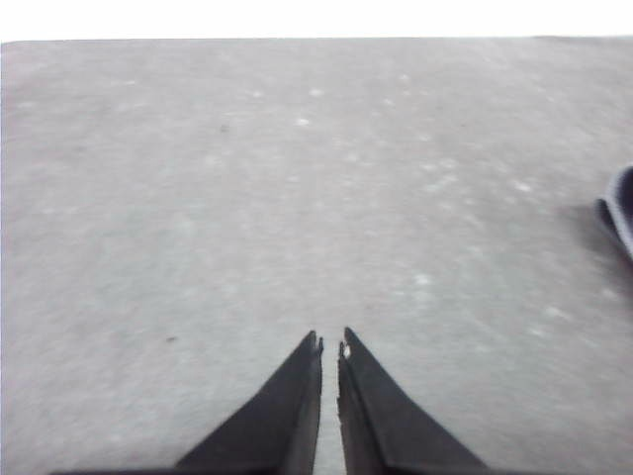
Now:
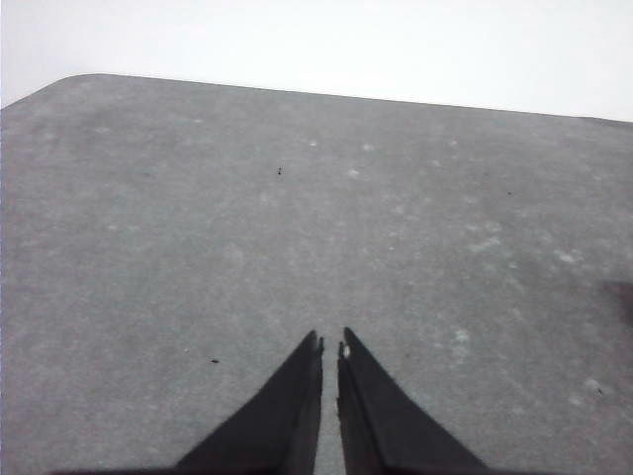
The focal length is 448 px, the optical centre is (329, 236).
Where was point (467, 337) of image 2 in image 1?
[427, 281]
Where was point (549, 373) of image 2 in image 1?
[508, 306]
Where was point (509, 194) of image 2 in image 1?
[464, 127]
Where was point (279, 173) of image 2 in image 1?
[223, 131]
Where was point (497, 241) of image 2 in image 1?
[453, 178]
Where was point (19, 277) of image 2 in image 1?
out of view
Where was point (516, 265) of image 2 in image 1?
[473, 201]
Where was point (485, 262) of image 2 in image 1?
[442, 202]
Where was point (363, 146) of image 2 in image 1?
[311, 92]
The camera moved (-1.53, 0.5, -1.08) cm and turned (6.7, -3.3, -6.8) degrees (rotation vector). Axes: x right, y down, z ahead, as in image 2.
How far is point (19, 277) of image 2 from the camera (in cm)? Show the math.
Same point in image 1: out of view, so can't triangulate
Estimated depth ≈ 30.0 cm
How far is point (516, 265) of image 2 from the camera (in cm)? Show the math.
Same point in image 1: (473, 201)
Lens distortion: small
Corrected for the turn = (473, 201) rotated by (-6.7, 3.3, 6.8) degrees = (502, 272)
Disparity in x = 502 - 516 = -14 px
Pixels from centre = 502 - 329 = 173 px
Depth = (focal length × move right - pixels from centre × move ahead) / disparity = (448 × (-1.53) - 173 × (-1.08)) / (-14) = (-685.44 - (-186.84)) / (-14) = -498.6 / (-14) = 35.6 cm
